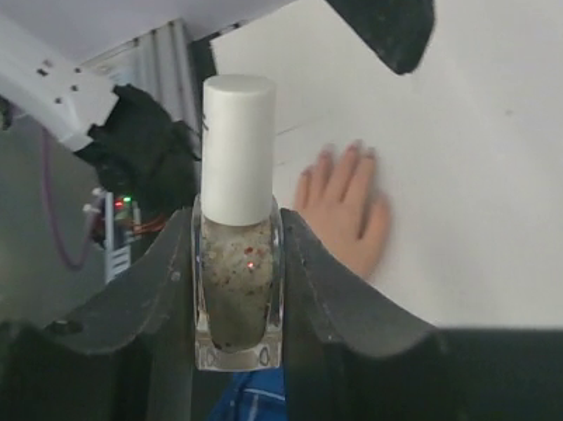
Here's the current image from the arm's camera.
Hey, how wide's the white cap at (239, 103)?
Answer: about 1.5 centimetres
Estimate the actual length of the white cap at (239, 103).
Answer: about 3.3 centimetres
what depth is the white cap at (239, 103) at
Answer: about 11.2 centimetres
